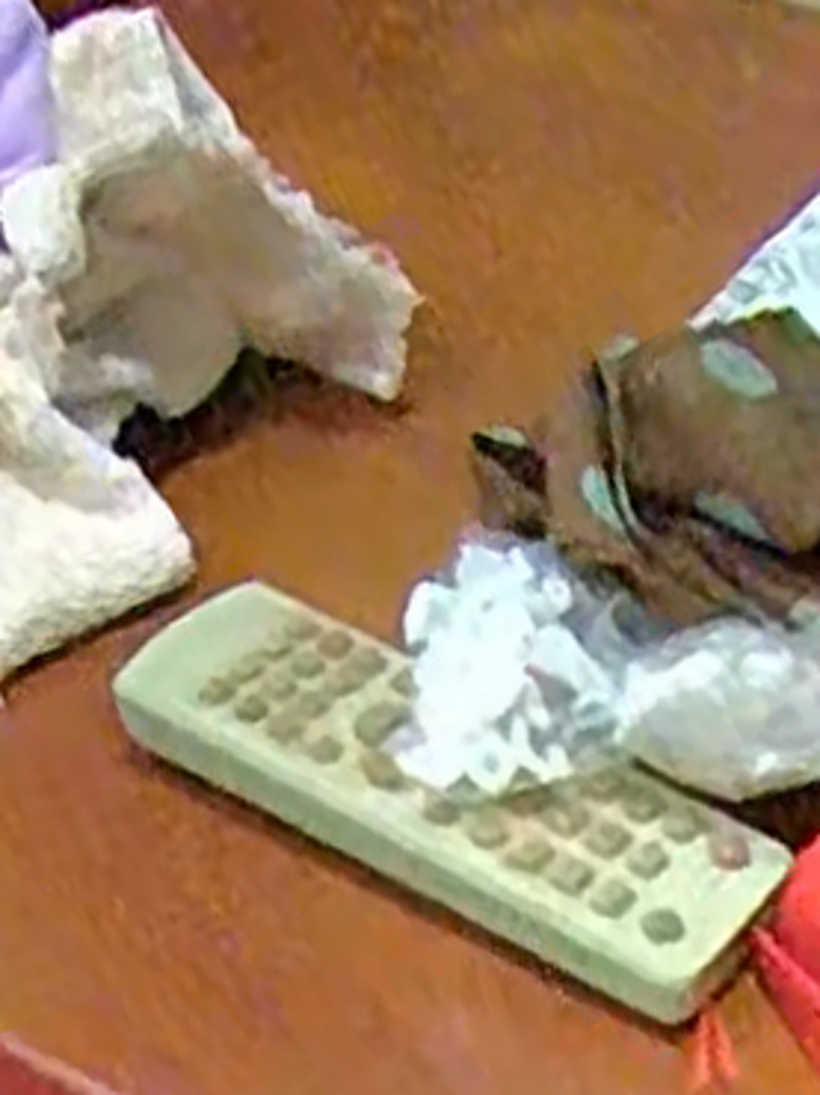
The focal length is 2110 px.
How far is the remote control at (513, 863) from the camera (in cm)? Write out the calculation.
Opposite edges: (144, 643), (739, 957)
Real size across the view ~ 11.5 cm
Apparent size = sqrt((739 - 144)**2 + (957 - 643)**2) = 673 px
Depth = focal length * real size / apparent size = 2110 * 11.5 / 673 = 36.1 cm
